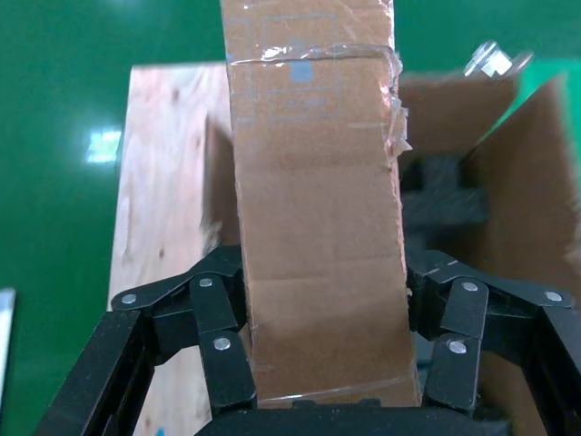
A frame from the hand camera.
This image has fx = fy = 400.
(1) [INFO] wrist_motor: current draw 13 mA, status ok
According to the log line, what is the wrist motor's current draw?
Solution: The wrist motor's current draw is 13 mA.
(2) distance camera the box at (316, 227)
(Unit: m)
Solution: 0.123 m, roughly.
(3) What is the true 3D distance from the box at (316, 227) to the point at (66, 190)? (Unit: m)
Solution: approx 0.545 m
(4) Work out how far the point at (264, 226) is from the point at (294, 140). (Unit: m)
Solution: Looks like 0.028 m.
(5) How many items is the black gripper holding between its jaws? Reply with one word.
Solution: One
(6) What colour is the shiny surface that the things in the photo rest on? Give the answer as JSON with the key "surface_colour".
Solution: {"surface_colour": "green"}
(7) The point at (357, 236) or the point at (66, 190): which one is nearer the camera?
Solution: The point at (357, 236).
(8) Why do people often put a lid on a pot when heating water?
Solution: A lid keeps heat and steam in, so the water boils sooner.
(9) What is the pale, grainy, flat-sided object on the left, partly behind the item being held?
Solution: A piece of wood
